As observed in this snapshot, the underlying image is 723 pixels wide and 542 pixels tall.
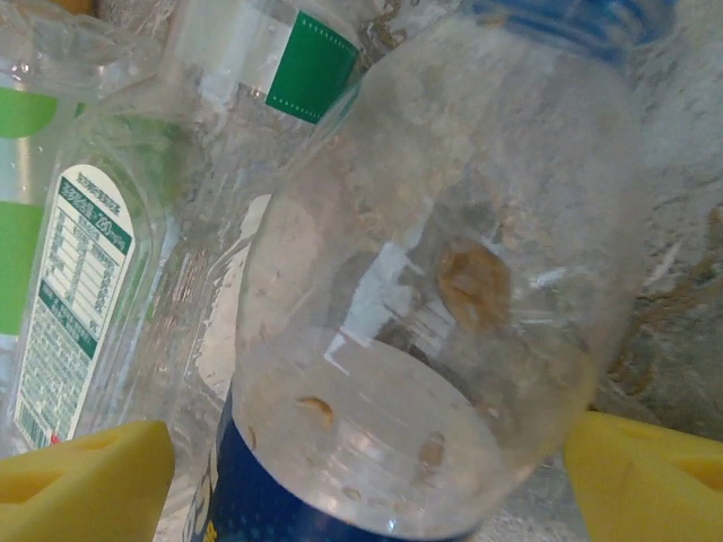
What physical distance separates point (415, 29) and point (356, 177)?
0.04 m

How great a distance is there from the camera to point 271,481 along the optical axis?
68mm

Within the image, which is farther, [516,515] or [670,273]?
[516,515]

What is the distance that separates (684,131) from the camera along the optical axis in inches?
3.29

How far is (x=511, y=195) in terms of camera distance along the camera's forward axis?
102 millimetres

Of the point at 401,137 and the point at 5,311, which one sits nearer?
the point at 401,137

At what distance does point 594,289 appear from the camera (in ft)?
0.31

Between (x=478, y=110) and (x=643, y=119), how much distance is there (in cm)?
3.4

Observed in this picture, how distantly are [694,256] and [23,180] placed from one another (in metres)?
0.17

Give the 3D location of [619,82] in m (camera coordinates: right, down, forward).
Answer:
(0.052, -0.038, 0.088)

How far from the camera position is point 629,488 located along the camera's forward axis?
72 millimetres

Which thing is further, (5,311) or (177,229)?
(5,311)

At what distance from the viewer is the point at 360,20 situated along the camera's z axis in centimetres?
11.8

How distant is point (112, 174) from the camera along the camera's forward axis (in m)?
0.09

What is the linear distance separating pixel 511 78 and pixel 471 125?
0.01 m

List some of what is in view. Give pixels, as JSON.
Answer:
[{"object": "clear blue-labelled bottle", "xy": [452, 283]}]

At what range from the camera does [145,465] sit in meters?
0.08

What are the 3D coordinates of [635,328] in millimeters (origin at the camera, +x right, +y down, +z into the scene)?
(57, 12, 91)
